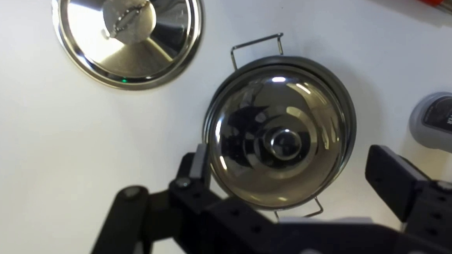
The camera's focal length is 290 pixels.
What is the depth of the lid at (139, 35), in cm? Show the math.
True size: about 9.8 cm
Opposite edges: (57, 35), (199, 35)
Size in pixels = 199 - 57 = 142 px
Distance = focal length * true size / size in pixels = 290 * 9.8 / 142 = 20.0 cm
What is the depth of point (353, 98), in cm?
22.0
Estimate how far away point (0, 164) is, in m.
0.223
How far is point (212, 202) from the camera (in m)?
0.101
